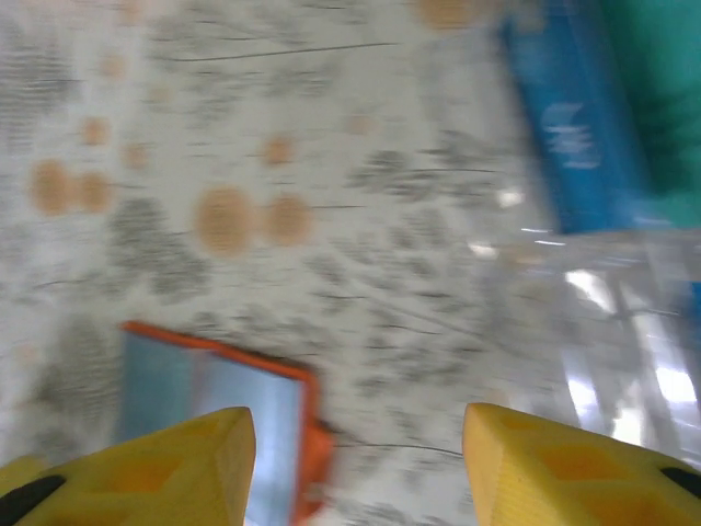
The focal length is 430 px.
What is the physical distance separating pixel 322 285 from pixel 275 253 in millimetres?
33

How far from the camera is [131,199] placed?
0.893 ft

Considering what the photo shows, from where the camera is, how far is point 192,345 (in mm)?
259

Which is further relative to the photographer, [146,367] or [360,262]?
[146,367]

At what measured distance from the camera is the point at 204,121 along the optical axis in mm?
247

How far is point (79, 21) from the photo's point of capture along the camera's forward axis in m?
0.273

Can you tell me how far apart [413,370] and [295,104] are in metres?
0.152

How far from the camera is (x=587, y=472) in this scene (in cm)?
7.1

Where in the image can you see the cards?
[575,121]

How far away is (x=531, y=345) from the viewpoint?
197mm

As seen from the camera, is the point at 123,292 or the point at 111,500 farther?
the point at 123,292

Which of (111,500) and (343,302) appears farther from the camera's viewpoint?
(343,302)

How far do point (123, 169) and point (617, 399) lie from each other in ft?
0.992

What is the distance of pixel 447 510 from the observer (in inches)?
8.61

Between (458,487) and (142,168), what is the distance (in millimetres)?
259

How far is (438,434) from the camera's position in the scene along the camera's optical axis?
0.710 ft

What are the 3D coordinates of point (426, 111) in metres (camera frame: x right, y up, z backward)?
(0.035, 0.072, -0.203)

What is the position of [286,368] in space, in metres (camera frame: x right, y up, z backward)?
(-0.038, -0.060, -0.243)
